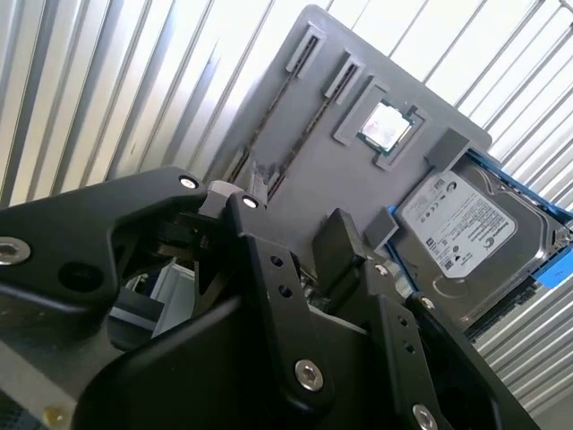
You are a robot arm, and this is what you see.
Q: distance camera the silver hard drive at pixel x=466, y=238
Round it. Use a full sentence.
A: The depth of the silver hard drive at pixel x=466, y=238 is 26cm.
